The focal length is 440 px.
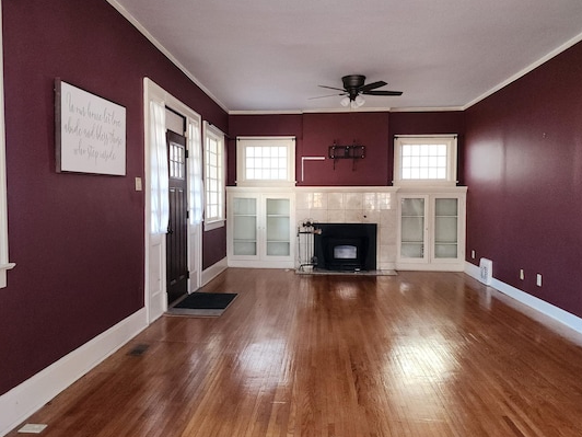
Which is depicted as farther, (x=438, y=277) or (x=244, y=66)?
(x=438, y=277)

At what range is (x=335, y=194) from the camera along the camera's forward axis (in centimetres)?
765

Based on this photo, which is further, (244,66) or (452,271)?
(452,271)

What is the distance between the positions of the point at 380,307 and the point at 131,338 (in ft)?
8.96

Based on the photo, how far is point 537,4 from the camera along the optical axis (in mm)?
3598

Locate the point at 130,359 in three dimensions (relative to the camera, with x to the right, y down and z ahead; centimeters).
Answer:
(-123, 108, 336)

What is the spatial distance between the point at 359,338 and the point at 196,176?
3148mm

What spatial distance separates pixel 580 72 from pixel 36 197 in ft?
15.6

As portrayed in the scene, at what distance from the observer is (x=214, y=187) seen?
7220mm

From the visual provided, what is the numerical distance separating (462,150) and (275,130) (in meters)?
3.26

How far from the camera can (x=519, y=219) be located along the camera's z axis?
5.56 m

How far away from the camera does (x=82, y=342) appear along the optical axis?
121 inches

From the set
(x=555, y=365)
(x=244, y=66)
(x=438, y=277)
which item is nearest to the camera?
(x=555, y=365)

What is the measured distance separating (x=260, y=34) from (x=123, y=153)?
1735mm

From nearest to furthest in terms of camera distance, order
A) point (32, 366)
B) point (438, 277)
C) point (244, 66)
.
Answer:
point (32, 366) < point (244, 66) < point (438, 277)

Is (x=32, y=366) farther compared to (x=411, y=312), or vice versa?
(x=411, y=312)

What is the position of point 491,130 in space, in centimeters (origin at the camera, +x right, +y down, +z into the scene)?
(290, -126, 647)

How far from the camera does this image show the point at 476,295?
19.1ft

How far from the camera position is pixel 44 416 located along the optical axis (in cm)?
245

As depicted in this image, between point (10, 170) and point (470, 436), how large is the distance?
283cm

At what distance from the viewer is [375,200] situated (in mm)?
7607

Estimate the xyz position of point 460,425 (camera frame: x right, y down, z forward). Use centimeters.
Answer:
(93, 114, 247)

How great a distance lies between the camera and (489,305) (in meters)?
5.26
